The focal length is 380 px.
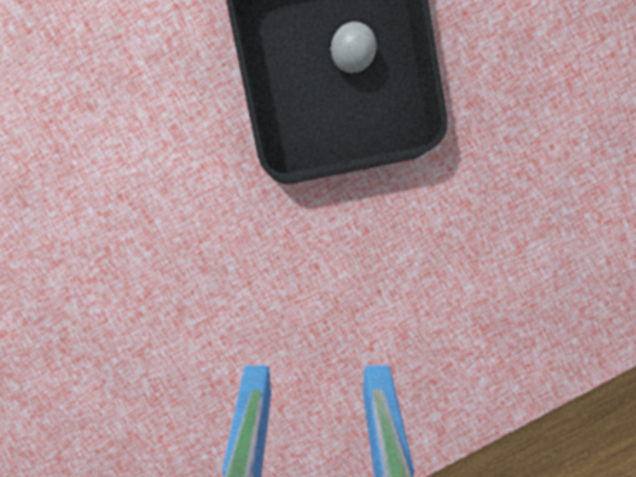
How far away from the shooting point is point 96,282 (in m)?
0.452

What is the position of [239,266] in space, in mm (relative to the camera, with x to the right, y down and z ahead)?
(-95, 36, 454)

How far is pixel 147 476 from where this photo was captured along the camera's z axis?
46.0 cm

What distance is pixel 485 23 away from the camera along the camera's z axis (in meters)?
0.450

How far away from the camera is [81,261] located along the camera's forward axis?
1.478ft

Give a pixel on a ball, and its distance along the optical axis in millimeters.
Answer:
[353,47], 400 millimeters

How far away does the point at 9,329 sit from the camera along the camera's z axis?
0.452 meters

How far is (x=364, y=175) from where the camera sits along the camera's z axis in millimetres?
453

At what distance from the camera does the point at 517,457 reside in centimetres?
133.4

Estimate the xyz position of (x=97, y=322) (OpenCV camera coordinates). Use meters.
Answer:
(-0.269, 0.104, 0.453)

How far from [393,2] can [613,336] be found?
0.466 meters

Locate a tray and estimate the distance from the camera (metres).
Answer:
(303, 71), 0.445 metres

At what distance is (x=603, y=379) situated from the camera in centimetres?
46.6
